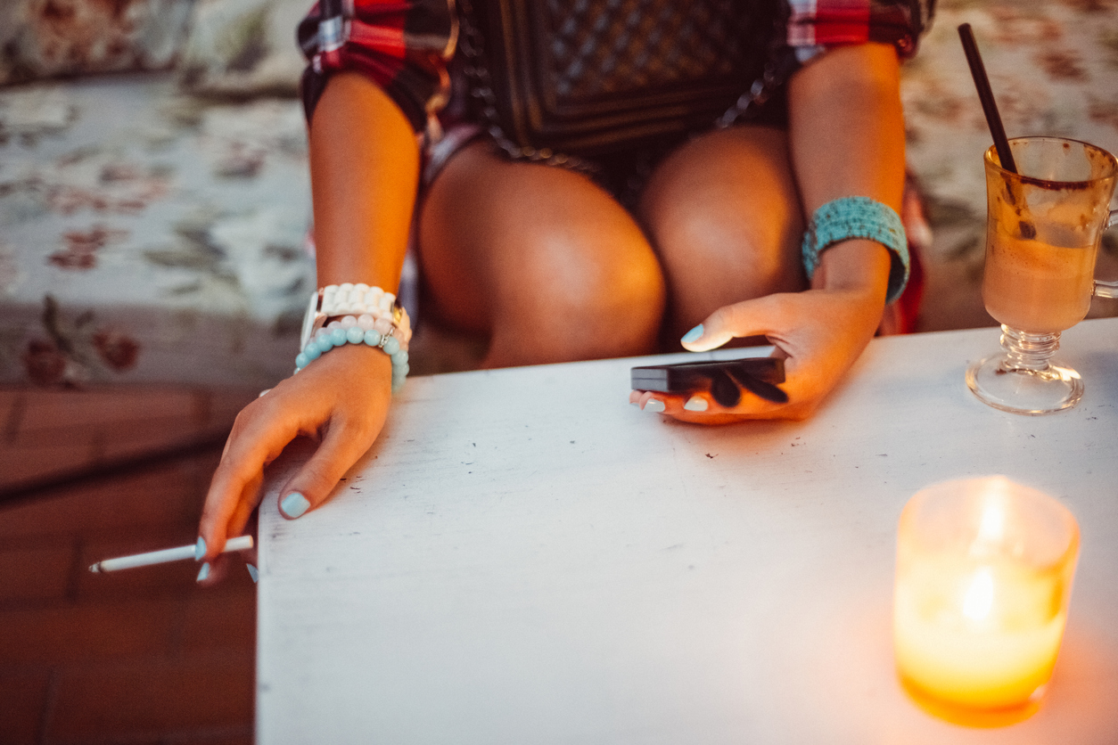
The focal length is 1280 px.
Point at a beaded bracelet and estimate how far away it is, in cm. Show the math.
Pixel: (361, 336)
Edges: (308, 340), (407, 347)
Apparent size = √((407 - 308)² + (347 - 340)²) = 99 px
Real size ≈ 6.0 cm
Depth = focal length · real size / apparent size = 1280 · 6.0 / 99 = 77.6 cm
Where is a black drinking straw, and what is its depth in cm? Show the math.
Pixel: (986, 98)
Edges: (963, 23), (1011, 172)
Apparent size = √((1011 - 963)² + (172 - 23)²) = 157 px
Real size ≈ 8.8 cm
Depth = focal length · real size / apparent size = 1280 · 8.8 / 157 = 71.7 cm
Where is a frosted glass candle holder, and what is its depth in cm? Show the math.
Pixel: (981, 595)
Edges: (967, 721), (996, 477)
Apparent size = √((996 - 967)² + (721 - 477)²) = 246 px
Real size ≈ 10.8 cm
Depth = focal length · real size / apparent size = 1280 · 10.8 / 246 = 56.2 cm
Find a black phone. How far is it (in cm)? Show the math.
Pixel: (716, 379)
Edges: (630, 378), (783, 380)
Apparent size = √((783 - 630)² + (380 - 378)²) = 153 px
Real size ≈ 8.5 cm
Depth = focal length · real size / apparent size = 1280 · 8.5 / 153 = 71.1 cm
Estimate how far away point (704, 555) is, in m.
0.653
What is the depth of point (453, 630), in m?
0.622
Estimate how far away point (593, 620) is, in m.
0.623
